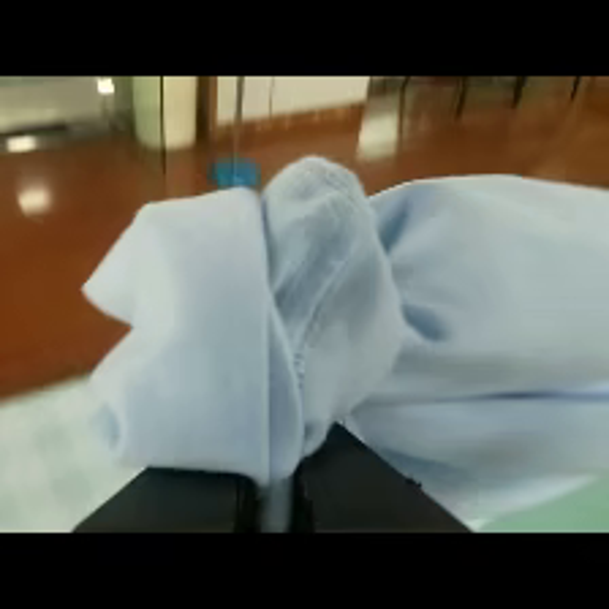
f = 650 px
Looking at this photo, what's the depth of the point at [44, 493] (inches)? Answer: about 28.2 inches
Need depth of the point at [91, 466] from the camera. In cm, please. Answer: about 74.9 centimeters
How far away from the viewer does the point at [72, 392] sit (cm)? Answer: about 82.1 centimeters
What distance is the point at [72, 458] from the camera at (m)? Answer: about 0.752 meters
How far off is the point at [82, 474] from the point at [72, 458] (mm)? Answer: about 26 millimeters
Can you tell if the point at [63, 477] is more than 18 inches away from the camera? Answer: yes
